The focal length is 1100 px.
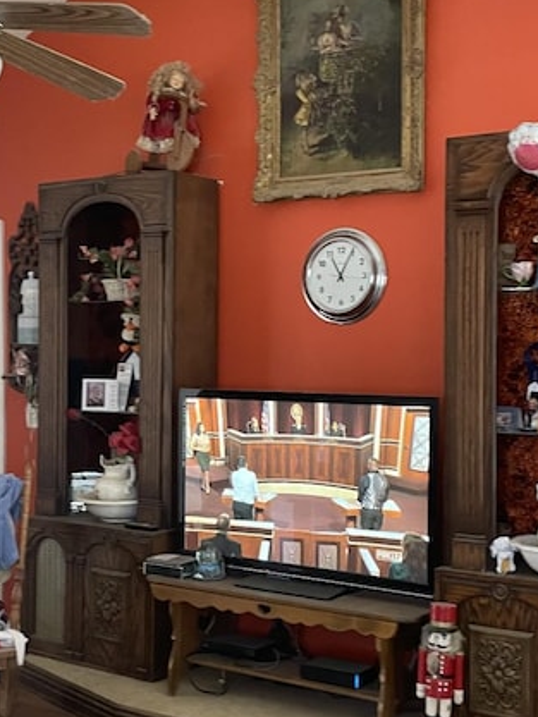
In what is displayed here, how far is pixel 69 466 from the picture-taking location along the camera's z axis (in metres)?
5.22

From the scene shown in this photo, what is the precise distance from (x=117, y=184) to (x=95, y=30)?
90.2 inches

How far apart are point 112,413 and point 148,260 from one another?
0.84 metres

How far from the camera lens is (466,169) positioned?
401 cm

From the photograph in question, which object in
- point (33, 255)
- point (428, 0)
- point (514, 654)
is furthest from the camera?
point (33, 255)

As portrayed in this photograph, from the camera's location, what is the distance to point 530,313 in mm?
4200

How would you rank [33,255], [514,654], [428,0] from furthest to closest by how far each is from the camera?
[33,255] > [428,0] > [514,654]

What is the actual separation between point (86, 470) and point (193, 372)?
2.64ft

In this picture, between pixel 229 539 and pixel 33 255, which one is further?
pixel 33 255

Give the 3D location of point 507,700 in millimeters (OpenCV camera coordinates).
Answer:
(847, 1213, 3869)

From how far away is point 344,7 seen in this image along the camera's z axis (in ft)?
15.6

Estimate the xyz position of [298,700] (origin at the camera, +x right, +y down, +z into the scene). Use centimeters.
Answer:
(12, 141, 451)

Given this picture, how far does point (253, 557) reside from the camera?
4.57 metres

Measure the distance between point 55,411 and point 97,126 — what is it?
148cm

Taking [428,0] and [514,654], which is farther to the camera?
[428,0]

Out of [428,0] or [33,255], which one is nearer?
[428,0]

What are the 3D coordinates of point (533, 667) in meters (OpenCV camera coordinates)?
(0.93, 1.08, 3.82)

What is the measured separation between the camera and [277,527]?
4514mm

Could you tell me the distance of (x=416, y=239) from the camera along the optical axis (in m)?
4.59

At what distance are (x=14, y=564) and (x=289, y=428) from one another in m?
1.39

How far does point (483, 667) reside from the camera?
391 centimetres

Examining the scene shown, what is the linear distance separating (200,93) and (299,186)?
2.42 ft

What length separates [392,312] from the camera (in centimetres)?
465
